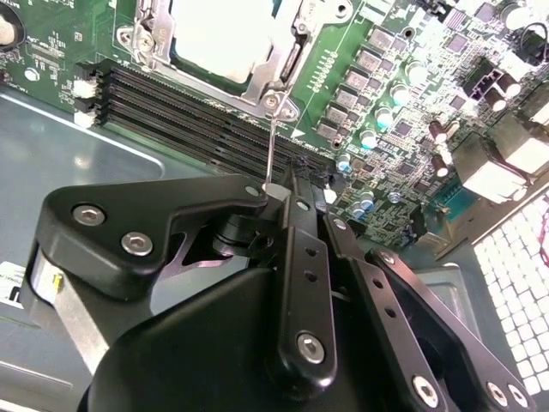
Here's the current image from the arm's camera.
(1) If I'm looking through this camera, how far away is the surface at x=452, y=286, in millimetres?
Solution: Depth: 175 millimetres.
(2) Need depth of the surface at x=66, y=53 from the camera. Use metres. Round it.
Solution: I'd estimate 0.19 metres.
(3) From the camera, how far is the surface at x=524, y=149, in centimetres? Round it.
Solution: 15 centimetres, roughly.
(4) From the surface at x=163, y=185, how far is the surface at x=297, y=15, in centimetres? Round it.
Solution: It comes to 11 centimetres.
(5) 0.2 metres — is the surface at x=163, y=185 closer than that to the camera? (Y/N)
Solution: Y
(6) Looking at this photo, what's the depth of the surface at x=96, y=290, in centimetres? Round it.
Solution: Estimated at 7 centimetres.
